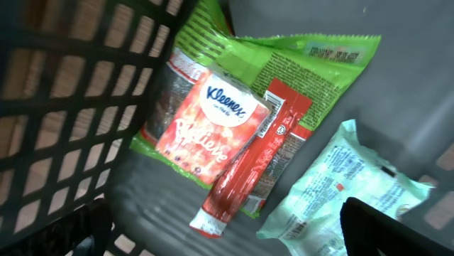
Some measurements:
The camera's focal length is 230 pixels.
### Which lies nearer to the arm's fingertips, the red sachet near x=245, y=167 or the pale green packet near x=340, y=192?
The red sachet

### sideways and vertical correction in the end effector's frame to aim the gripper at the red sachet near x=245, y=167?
Right: 1.4 cm, then down: 3.7 cm

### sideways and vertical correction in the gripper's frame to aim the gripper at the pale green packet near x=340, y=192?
Right: 9.1 cm, then down: 5.4 cm

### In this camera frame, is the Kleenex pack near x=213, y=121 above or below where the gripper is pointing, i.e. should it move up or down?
Up

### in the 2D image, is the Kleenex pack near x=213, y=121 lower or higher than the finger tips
Higher

